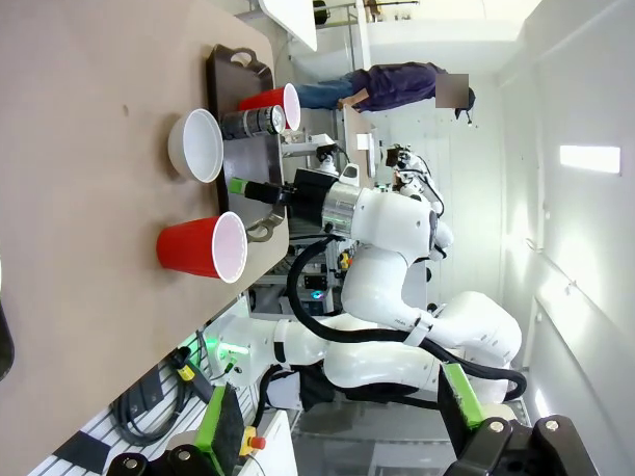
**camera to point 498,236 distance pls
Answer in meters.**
approximately 4.253 meters

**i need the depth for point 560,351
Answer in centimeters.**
approximately 278.2 centimeters

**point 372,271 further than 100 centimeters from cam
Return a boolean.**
false

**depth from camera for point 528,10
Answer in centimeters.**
approximately 307.3 centimeters

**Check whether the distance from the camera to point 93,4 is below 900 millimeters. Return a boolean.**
true

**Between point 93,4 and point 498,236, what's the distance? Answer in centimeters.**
approximately 464.2 centimeters

